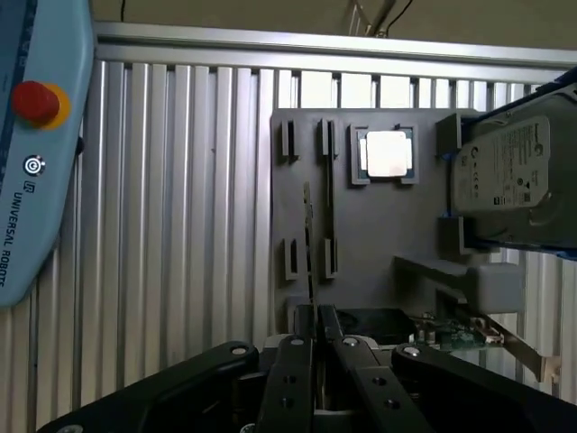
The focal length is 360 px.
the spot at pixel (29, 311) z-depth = 33 cm
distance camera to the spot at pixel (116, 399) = 8 cm
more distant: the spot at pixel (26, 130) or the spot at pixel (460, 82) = the spot at pixel (460, 82)
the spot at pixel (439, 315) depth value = 33 cm
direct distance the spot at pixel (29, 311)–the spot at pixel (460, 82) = 47 cm
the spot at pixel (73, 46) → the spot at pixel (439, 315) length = 40 cm
